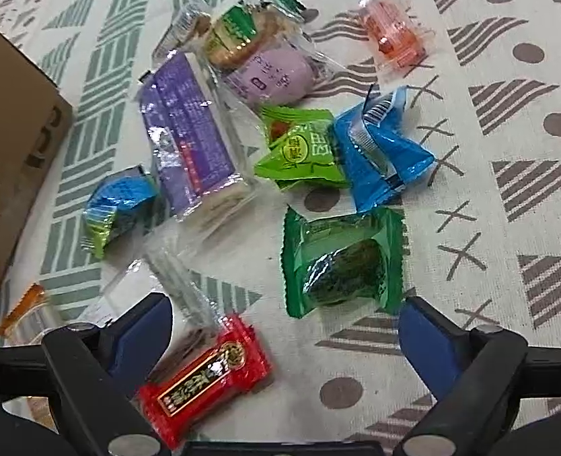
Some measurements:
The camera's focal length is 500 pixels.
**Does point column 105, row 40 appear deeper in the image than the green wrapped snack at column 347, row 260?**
yes

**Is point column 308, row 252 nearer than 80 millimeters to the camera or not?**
no

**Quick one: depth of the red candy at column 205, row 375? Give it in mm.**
The camera is 217 millimeters from the red candy at column 205, row 375.

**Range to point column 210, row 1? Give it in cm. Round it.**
Approximately 34 centimeters.

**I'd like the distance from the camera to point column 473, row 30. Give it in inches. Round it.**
Close to 10 inches.

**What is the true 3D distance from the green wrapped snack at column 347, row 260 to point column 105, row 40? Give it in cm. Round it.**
Close to 32 centimeters.

